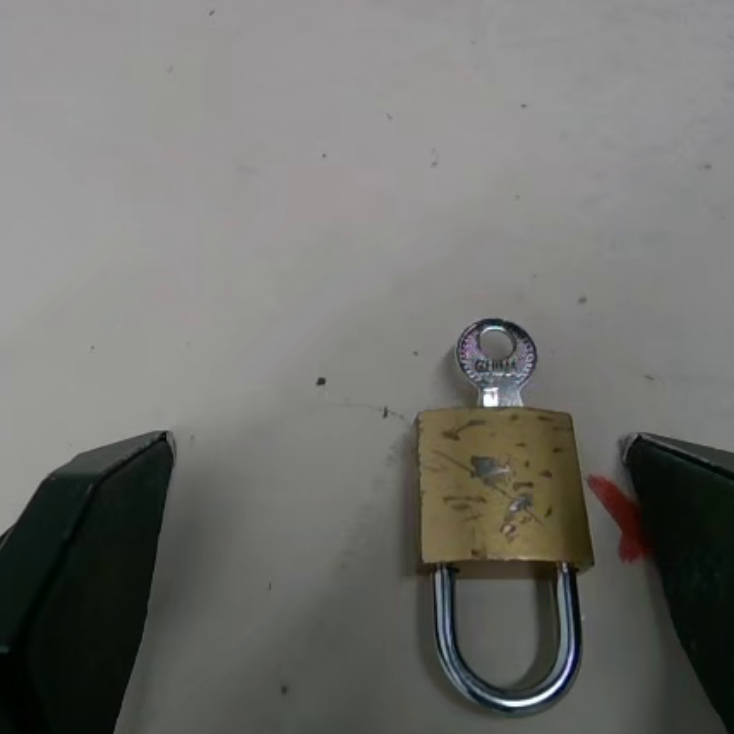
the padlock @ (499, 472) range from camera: 9 centimetres
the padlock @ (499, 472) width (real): 2 centimetres
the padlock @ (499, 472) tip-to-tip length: 6 centimetres
